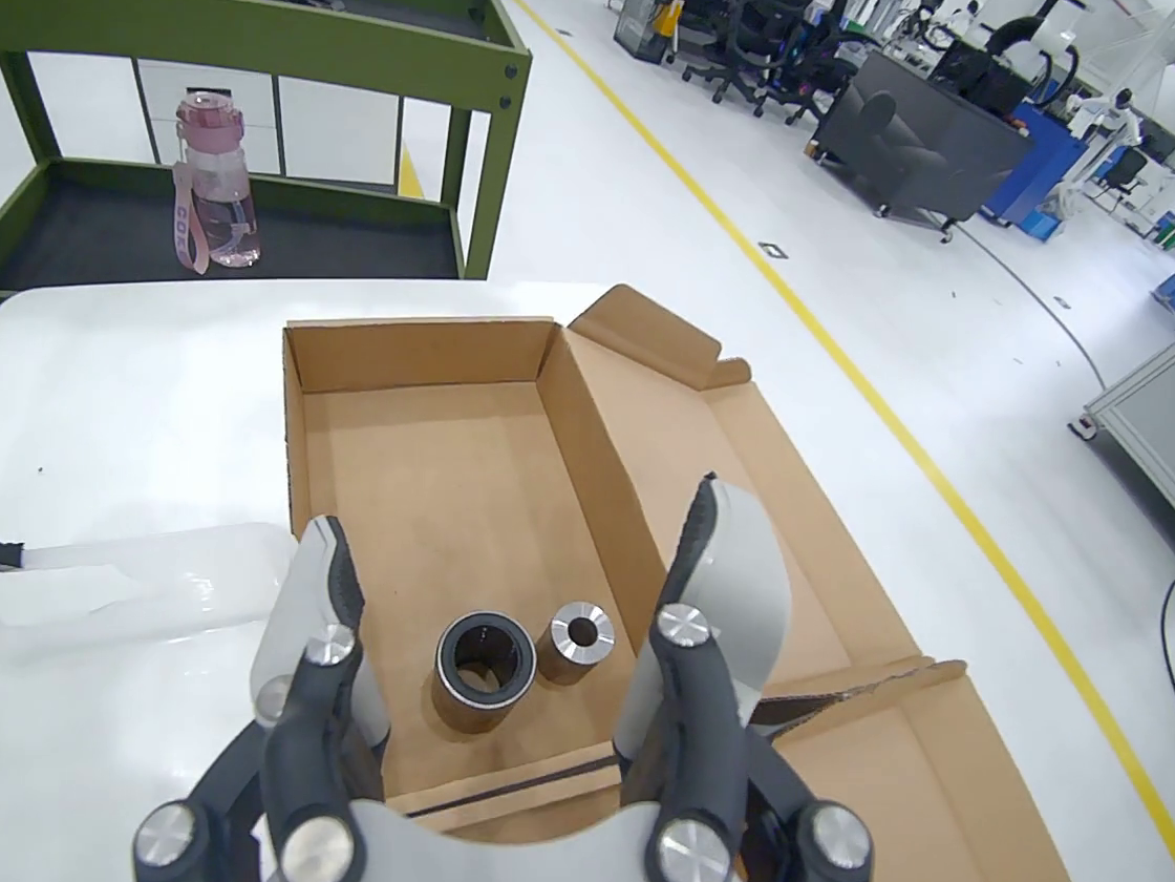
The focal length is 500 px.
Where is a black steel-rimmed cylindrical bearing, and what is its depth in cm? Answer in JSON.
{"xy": [483, 657], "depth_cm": 29.2}
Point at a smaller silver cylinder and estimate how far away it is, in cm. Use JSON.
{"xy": [575, 642], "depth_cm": 30.9}
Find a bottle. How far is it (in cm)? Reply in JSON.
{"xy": [212, 168], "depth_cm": 63.6}
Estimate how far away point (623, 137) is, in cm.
247.0
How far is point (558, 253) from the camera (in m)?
1.712
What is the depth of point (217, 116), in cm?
59.4
